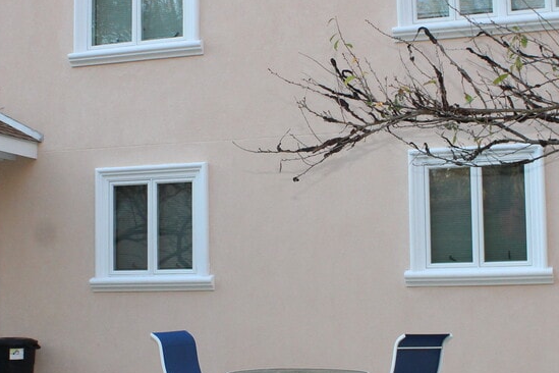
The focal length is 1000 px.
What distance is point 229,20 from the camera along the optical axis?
11367 millimetres

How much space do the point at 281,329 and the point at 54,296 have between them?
9.20 ft

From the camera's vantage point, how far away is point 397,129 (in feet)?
34.4

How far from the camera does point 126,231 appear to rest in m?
11.6

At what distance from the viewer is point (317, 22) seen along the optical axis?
435 inches

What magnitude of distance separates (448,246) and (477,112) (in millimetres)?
6449

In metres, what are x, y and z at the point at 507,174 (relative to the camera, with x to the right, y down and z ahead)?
(2.34, -0.12, 10.42)

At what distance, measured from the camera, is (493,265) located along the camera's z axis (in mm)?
10334

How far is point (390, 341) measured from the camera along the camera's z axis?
34.3 feet

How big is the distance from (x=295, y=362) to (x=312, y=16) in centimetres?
378

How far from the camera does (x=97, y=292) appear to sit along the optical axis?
1143 cm

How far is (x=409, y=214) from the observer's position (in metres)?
10.5

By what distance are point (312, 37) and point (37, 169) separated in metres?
3.66

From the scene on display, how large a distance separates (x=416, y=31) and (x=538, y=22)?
1225 millimetres

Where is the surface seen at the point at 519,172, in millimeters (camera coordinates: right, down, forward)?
(2458, -135, 10381)

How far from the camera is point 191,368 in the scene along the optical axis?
8.32 metres

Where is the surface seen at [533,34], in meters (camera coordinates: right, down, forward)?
(2.61, -1.57, 10.52)
